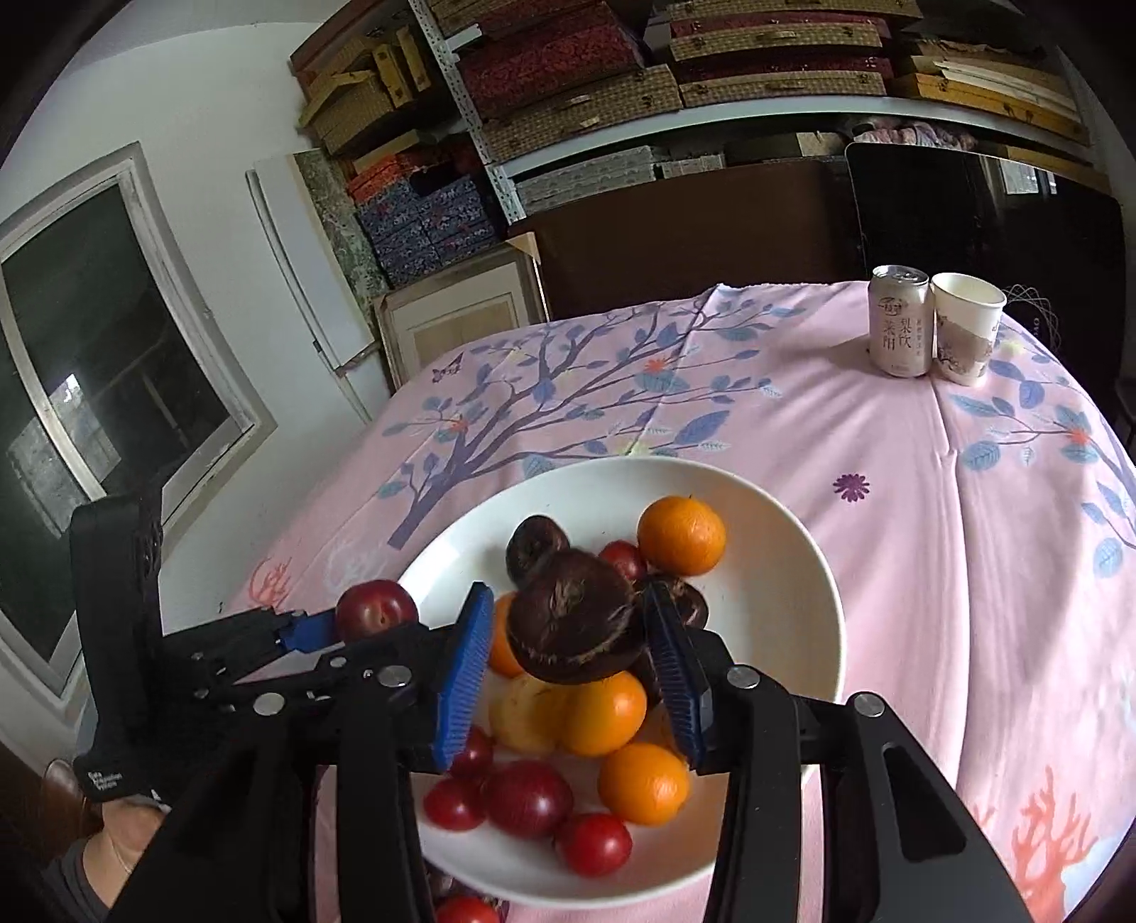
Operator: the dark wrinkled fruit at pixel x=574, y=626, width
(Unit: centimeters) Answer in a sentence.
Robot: From the image, the width of the dark wrinkled fruit at pixel x=574, y=626 is estimated at 3.6 centimeters.
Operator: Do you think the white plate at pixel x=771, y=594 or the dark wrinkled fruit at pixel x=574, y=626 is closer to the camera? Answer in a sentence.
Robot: Between the white plate at pixel x=771, y=594 and the dark wrinkled fruit at pixel x=574, y=626, the lens is nearest to the dark wrinkled fruit.
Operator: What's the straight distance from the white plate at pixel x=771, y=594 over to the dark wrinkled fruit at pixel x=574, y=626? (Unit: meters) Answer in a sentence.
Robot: Taking depth into account, the white plate at pixel x=771, y=594 and the dark wrinkled fruit at pixel x=574, y=626 are 0.134 meters apart.
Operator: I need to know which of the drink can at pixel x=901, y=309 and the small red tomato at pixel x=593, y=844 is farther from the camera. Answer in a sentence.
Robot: Between the drink can at pixel x=901, y=309 and the small red tomato at pixel x=593, y=844, the more distant from the lens is the drink can.
